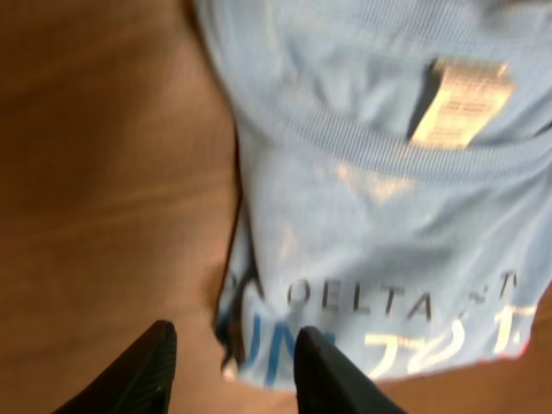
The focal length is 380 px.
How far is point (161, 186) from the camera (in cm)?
17.6
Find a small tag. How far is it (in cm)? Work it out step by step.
Pixel: (475, 87)
Endpoints: (452, 146), (478, 64)
Size in the image = √((478 - 452)² + (146 - 64)²) = 86 px
True size ≈ 3.4 cm
Depth = focal length × true size / size in the image = 380 × 3.4 / 86 = 15.0 cm
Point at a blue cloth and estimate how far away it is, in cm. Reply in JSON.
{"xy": [404, 239], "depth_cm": 18.0}
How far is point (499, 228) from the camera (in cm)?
18.2
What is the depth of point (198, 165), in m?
0.175
